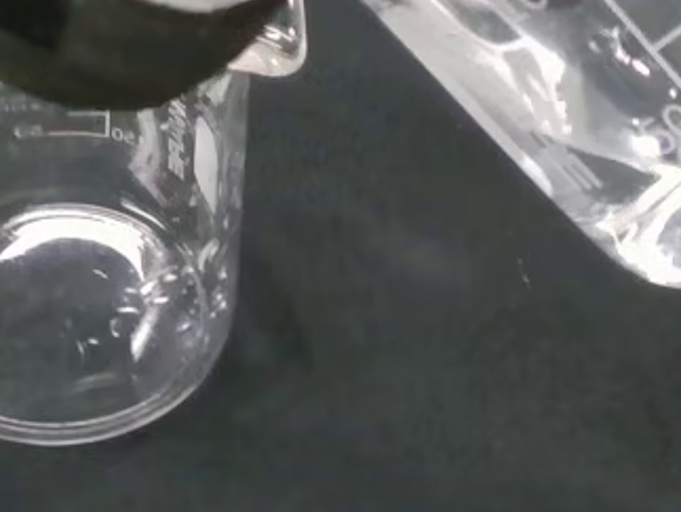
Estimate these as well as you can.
Operator: The point at x=492, y=361 to the point at x=477, y=496, how far?
[A] 0.1 in
[B] 0.6 in
[C] 0.3 in
[D] 1.2 in
Robot: D
Operator: Compute the depth of the point at x=273, y=274 in camera coordinates.
[A] 16.8 in
[B] 10.3 in
Robot: B
Operator: What's the depth of the point at x=477, y=496 in this frame?
[A] 9.3 in
[B] 4.3 in
[C] 0.9 in
[D] 2.0 in
Robot: A
Operator: The point at x=658, y=481 — depth?
[A] 15.9 in
[B] 9.5 in
Robot: B
Operator: is the camera less than 5 in away from the point at x=420, y=342
[A] No
[B] Yes
Robot: A
Operator: Quick check: how far is the point at x=273, y=274 from the point at x=538, y=336?
[A] 3.5 in
[B] 2.2 in
Robot: B
Operator: How far is the point at x=445, y=333 away from the point at x=658, y=481?
[A] 2.0 in
[B] 0.9 in
Robot: A
